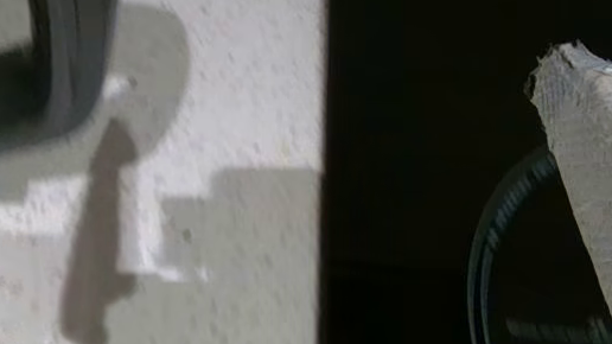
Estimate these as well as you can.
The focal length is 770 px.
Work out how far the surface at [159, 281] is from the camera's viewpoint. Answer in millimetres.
I'd estimate 309 mm.
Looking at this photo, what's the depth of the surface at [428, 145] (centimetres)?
That's 36.9 cm.
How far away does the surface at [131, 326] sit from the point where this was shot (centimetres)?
Around 29.9 cm.
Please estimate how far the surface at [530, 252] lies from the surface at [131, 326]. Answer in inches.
Somewhere around 7.1 in.
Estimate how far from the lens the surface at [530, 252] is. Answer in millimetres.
Looks like 365 mm.
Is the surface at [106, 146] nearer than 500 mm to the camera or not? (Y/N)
Y
